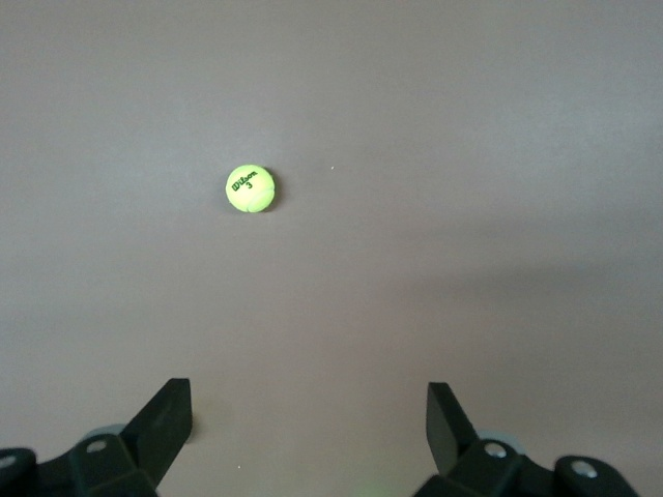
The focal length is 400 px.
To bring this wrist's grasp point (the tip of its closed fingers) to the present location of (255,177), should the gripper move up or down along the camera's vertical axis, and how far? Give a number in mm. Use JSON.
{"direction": "up", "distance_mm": 168}

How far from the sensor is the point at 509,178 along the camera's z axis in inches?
23.72

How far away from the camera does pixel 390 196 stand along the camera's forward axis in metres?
0.612

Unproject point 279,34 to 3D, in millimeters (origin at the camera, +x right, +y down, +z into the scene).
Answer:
(-81, -319, 582)

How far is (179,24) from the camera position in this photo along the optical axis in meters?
0.584

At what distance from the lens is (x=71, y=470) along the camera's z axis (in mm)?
104

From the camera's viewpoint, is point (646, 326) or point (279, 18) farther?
point (646, 326)

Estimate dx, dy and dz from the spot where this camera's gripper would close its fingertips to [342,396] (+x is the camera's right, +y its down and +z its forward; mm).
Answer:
(23, 175, 501)

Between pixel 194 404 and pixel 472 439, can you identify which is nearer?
pixel 472 439

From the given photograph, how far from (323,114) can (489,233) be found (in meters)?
0.310

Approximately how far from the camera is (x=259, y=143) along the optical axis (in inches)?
23.88

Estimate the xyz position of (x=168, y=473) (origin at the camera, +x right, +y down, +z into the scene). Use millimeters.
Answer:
(-293, 389, 701)

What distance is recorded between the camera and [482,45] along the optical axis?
1.887 feet

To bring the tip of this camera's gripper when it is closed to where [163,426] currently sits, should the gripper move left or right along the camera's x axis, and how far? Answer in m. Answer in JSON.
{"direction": "left", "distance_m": 0.045}

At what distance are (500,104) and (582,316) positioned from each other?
355 mm

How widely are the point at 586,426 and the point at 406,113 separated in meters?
0.587

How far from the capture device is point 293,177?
61.3cm

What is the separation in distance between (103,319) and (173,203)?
0.231 meters

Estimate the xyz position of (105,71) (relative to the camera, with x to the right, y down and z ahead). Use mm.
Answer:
(-345, -272, 598)

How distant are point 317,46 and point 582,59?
1.258ft

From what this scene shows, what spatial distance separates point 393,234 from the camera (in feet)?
2.038

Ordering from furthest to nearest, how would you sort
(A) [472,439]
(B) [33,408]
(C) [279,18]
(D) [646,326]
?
(B) [33,408] → (D) [646,326] → (C) [279,18] → (A) [472,439]

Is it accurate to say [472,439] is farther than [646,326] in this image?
No

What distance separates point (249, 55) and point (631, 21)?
0.546 meters

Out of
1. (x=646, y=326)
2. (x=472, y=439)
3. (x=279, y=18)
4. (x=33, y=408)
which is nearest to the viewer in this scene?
(x=472, y=439)

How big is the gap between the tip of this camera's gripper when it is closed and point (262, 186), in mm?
440

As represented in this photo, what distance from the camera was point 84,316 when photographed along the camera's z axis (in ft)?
2.162
